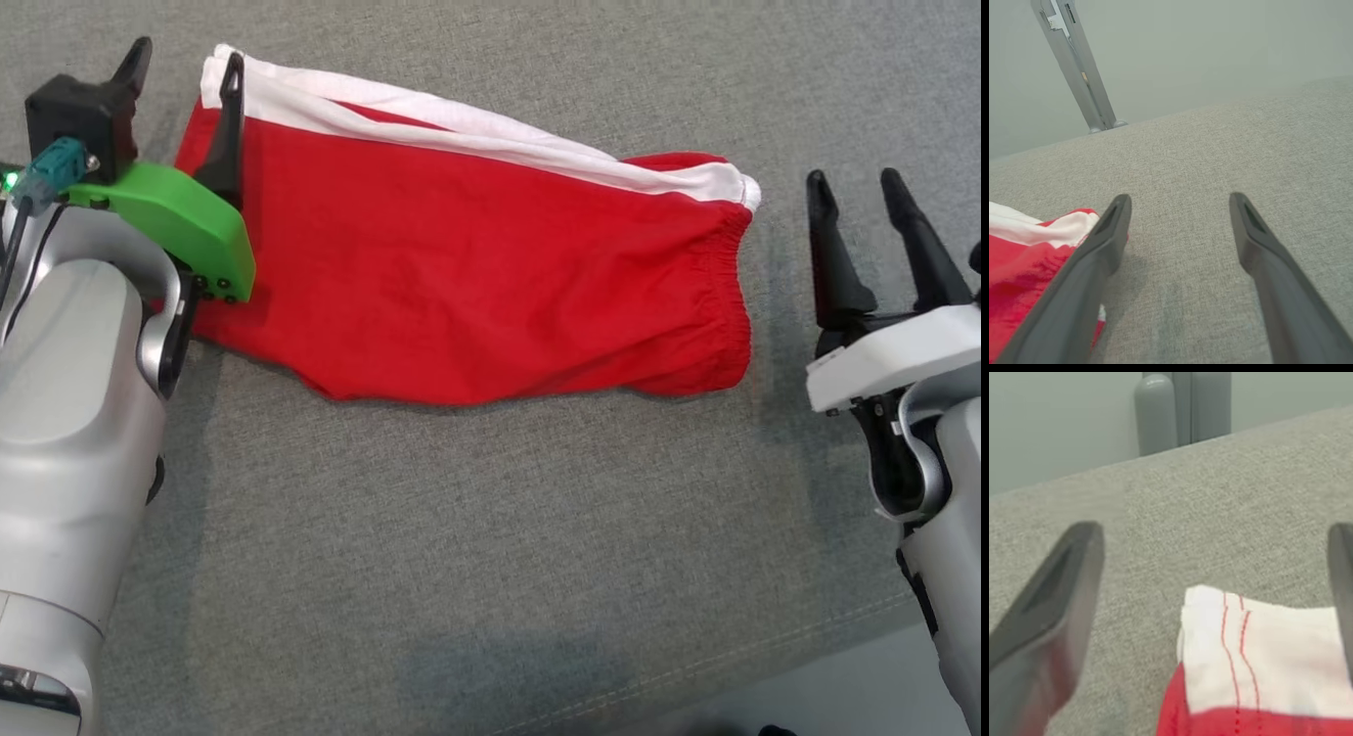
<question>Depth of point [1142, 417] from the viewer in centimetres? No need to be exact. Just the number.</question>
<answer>54</answer>
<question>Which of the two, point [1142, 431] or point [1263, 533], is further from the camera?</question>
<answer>point [1142, 431]</answer>
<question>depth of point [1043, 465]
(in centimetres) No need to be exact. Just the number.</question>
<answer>53</answer>
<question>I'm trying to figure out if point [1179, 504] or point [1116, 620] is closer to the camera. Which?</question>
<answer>point [1116, 620]</answer>
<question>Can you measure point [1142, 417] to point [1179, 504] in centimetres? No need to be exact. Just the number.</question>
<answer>33</answer>
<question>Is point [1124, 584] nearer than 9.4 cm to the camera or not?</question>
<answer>no</answer>
